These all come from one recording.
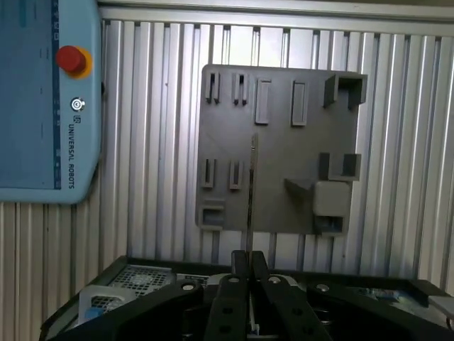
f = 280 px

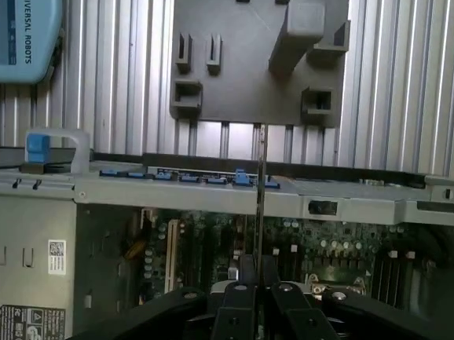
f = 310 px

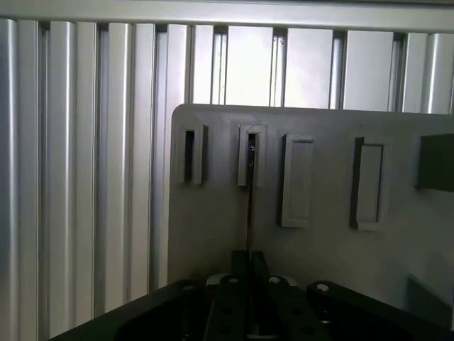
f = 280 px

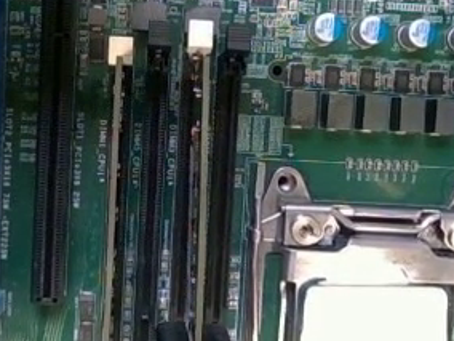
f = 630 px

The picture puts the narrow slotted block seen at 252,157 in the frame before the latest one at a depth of 168 mm.
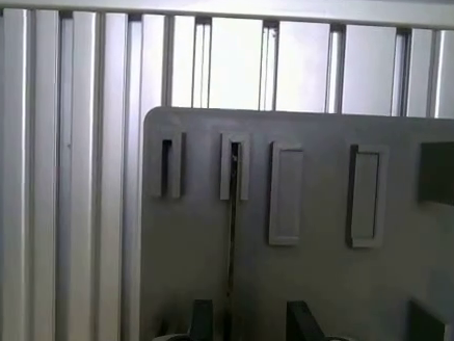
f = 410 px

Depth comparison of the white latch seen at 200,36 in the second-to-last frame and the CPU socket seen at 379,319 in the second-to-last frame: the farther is the CPU socket.
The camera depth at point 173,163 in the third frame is 174 mm.
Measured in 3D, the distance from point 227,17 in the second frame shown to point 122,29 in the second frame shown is 128 mm.
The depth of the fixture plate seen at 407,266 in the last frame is 242 mm.
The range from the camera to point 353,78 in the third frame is 184 mm.
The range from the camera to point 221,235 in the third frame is 185 mm.
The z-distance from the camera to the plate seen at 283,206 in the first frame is 374 mm.
